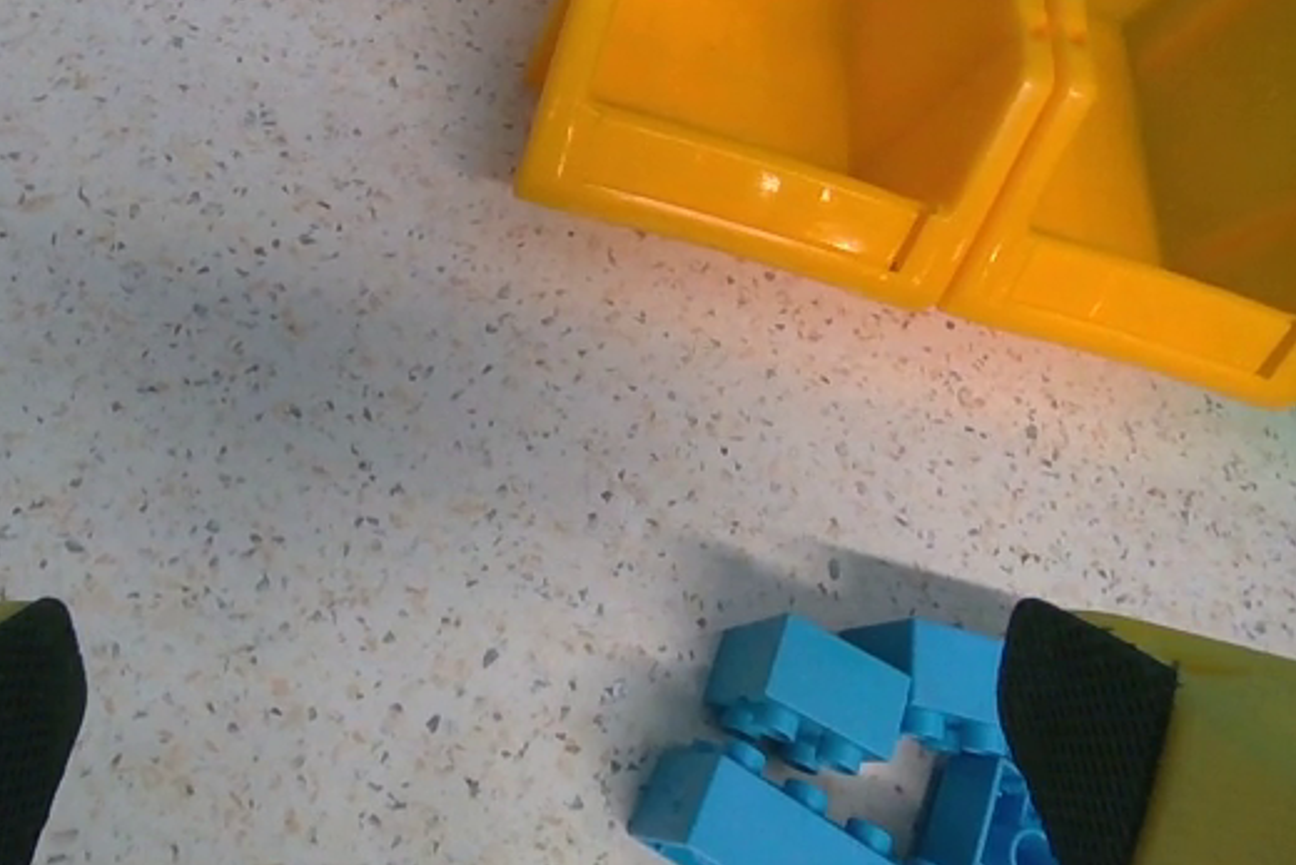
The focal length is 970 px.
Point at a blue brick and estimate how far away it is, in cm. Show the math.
Position in the image: (791, 686)
Endpoints: (718, 651), (896, 740)
Size in the image = sqrt((896 - 718)^2 + (740 - 651)^2) = 199 px
Actual size ≈ 4.3 cm
Depth = focal length * actual size / size in the image = 970 * 4.3 / 199 = 21.0 cm
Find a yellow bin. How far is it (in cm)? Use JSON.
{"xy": [796, 63], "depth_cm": 32.4}
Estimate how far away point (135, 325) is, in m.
0.232
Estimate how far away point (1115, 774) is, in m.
0.076
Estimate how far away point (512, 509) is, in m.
0.238
